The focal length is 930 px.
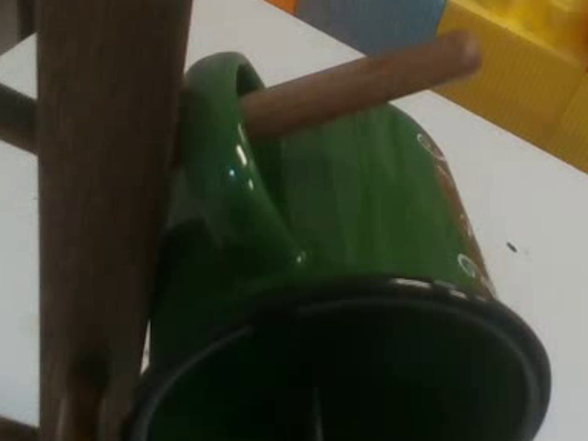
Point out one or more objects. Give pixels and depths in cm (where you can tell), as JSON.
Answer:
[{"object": "wooden mug tree", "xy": [102, 179], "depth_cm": 17.9}, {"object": "green mug", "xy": [330, 331]}]

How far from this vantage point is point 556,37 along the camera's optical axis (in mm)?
908

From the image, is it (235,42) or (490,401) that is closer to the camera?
(490,401)

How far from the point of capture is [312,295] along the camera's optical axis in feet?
0.566

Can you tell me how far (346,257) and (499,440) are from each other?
65 millimetres

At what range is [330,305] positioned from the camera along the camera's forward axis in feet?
0.569

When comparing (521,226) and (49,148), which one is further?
(521,226)

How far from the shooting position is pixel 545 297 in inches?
22.22

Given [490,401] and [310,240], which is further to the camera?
[490,401]

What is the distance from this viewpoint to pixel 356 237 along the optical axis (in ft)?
0.605

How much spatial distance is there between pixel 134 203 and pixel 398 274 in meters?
0.054

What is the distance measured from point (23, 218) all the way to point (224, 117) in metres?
0.377

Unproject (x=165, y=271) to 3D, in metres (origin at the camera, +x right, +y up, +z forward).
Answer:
(-0.028, -0.011, 0.204)

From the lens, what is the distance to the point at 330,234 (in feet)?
0.606

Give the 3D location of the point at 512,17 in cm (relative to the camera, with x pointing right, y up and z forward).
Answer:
(21.6, 20.2, 91.5)

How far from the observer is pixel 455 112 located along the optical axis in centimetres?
66.6

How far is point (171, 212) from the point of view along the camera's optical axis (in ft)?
0.666

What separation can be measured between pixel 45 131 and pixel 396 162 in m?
0.079
